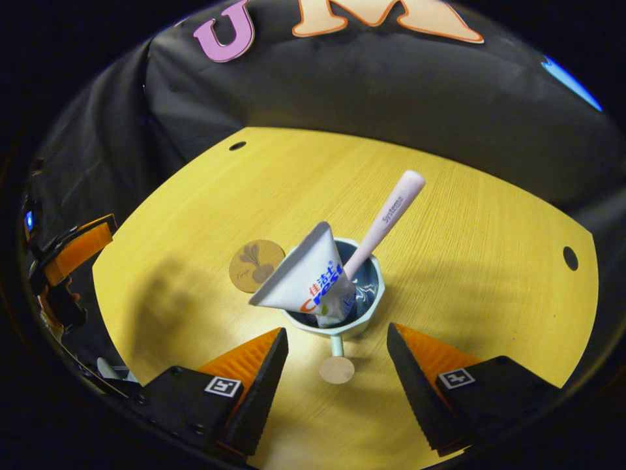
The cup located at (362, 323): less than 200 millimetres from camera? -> Yes.
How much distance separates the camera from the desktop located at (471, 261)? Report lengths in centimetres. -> Around 21.3 centimetres.
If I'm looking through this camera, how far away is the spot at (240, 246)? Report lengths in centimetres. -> Around 30.5 centimetres.
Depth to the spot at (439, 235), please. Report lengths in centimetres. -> Around 24.9 centimetres.
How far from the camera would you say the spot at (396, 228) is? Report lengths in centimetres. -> Around 27.2 centimetres.
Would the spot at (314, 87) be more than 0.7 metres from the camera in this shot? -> No.
